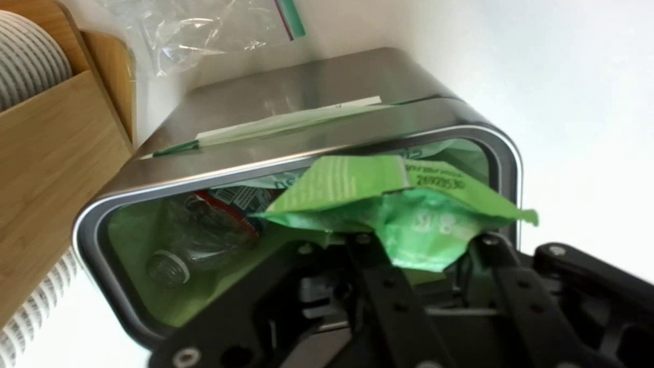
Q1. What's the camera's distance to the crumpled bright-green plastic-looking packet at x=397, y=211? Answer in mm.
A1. 140 millimeters

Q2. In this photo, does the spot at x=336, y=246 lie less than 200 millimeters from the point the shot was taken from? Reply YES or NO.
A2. YES

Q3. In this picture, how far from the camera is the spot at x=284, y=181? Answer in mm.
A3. 215 millimeters

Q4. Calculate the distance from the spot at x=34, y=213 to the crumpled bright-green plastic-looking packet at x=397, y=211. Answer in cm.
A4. 23.3 centimeters

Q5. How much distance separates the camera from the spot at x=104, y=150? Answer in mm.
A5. 336 millimeters

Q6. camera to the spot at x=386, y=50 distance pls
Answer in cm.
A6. 36.3 centimeters

